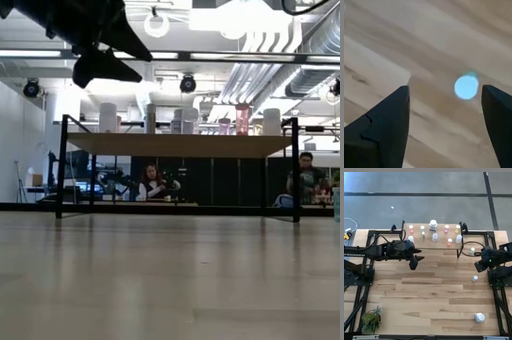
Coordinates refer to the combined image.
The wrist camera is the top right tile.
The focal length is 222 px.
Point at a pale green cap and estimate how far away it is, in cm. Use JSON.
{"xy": [465, 87], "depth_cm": 25.3}
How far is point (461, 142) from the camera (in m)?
0.326
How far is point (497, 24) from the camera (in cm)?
29.9
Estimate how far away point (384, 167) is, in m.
0.065
